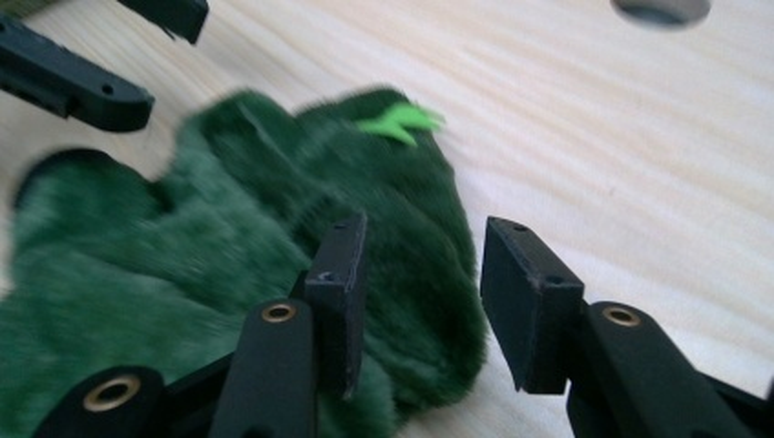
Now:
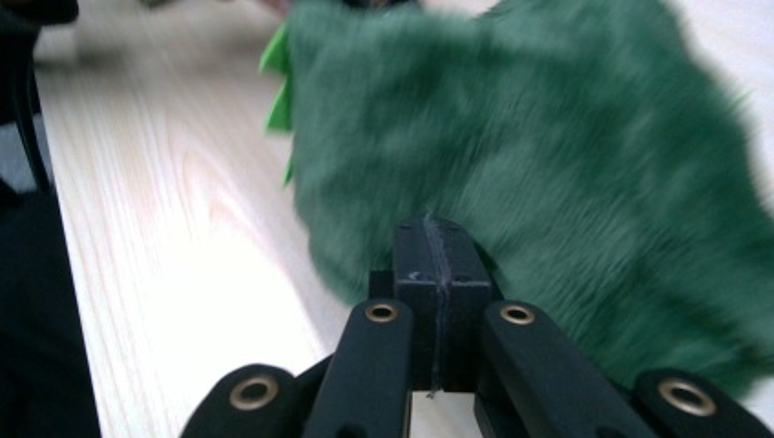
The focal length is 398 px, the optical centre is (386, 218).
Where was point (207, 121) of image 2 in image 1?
out of view
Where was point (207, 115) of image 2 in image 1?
out of view
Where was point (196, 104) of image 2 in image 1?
out of view
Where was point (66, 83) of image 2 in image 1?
out of view
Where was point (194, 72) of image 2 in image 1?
out of view
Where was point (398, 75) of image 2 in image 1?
moved
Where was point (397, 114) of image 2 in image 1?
moved
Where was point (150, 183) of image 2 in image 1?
out of view
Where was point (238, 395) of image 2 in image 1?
on the gripper
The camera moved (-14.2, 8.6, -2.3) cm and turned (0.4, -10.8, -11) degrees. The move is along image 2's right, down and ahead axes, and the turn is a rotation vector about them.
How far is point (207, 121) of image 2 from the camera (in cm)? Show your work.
Match in image 1: out of view, so can't triangulate
Depth ≈ 22.0 cm
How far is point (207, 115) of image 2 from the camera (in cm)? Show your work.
Match in image 1: out of view, so can't triangulate
Depth ≈ 22.3 cm
